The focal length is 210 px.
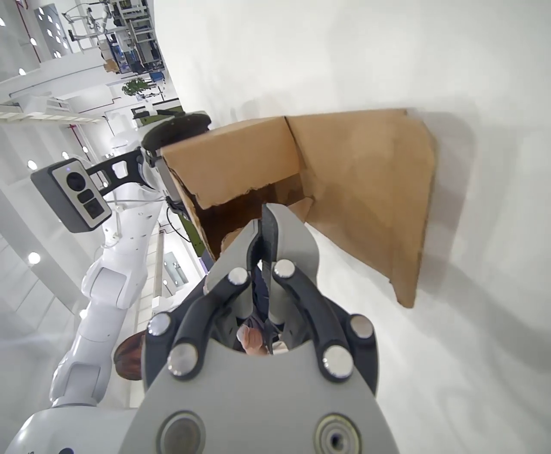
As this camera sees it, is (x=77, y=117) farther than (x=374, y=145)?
Yes

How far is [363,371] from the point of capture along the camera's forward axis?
0.055 meters

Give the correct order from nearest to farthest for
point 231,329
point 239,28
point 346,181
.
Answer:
point 231,329 → point 346,181 → point 239,28

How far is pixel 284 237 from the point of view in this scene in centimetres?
9.6

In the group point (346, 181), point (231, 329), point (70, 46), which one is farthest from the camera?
point (70, 46)

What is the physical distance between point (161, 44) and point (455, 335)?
66.5 centimetres

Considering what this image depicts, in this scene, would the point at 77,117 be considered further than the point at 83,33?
Yes

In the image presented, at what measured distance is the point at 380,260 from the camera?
104mm

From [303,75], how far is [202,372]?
0.129m

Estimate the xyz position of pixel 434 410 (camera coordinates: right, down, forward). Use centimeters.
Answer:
(10.5, 12.5, 10.9)

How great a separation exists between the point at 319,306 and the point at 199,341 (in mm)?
39

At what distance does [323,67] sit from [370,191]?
0.059 m

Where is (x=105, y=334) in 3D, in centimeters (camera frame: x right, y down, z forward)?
(-35.7, 26.9, 41.8)

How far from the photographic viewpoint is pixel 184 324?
0.201 feet

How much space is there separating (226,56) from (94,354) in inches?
24.44

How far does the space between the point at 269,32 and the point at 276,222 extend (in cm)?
10.8

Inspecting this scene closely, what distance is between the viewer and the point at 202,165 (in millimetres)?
122

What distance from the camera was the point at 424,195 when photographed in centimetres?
6.9

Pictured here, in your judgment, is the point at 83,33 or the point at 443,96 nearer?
the point at 443,96

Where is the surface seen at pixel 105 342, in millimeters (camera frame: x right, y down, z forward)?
(-362, 289, 423)

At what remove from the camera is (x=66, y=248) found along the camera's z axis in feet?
13.680

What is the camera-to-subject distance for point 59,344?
128.90 inches

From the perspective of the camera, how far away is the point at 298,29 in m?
0.092
